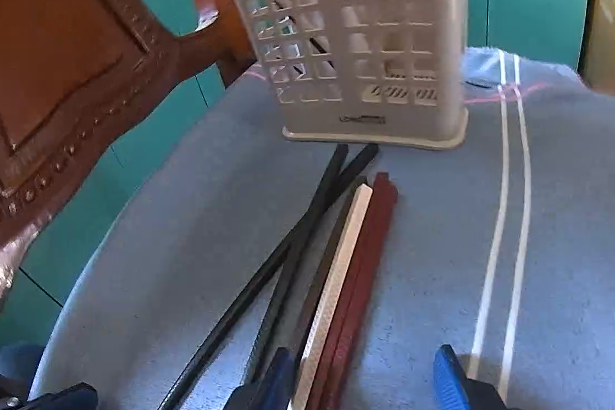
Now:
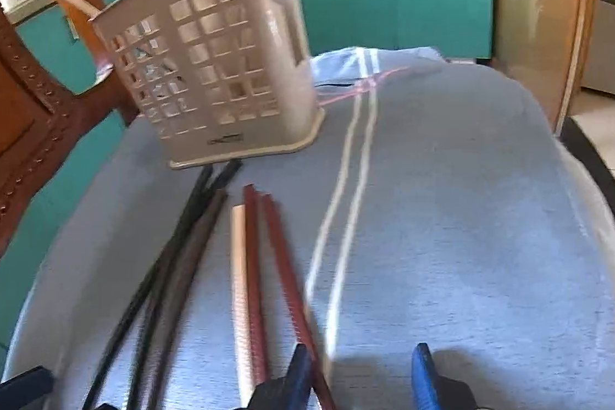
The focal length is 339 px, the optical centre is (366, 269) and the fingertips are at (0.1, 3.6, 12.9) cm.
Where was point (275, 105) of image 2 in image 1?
[434, 95]
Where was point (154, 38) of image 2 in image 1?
out of view
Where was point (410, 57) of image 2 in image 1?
[551, 73]
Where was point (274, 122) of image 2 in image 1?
[428, 113]
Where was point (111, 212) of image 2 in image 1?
[207, 178]
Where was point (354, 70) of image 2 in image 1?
[493, 73]
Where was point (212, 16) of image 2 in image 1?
out of view
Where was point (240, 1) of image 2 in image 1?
out of view
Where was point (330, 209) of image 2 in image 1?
[498, 225]
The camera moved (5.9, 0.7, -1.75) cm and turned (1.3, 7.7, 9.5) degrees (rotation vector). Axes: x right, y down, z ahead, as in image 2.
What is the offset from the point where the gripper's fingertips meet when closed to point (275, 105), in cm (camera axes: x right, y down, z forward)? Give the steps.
Same point in image 1: (434, 95)
Lens distortion: too large to triangulate
Depth by eye ≈ 20.1 cm
Right of the camera ≈ -6.0 cm
Down from the camera ≈ -10.9 cm
Offset = (right, down, depth) - fingertips = (-6.0, -10.9, 20.1) - (0.1, 3.6, 12.9) = (-6.1, -14.5, 7.2) cm
Between the fingers? no
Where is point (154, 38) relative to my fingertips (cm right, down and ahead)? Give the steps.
Same point in image 1: out of view, so can't triangulate
Depth by eye ≈ 15.0 cm
Right of the camera ≈ -13.9 cm
Down from the camera ≈ -15.3 cm
Offset = (right, down, depth) - fingertips = (-13.9, -15.3, 15.0) - (0.1, 3.6, 12.9) = (-14.0, -18.9, 2.1) cm
Between the fingers? no
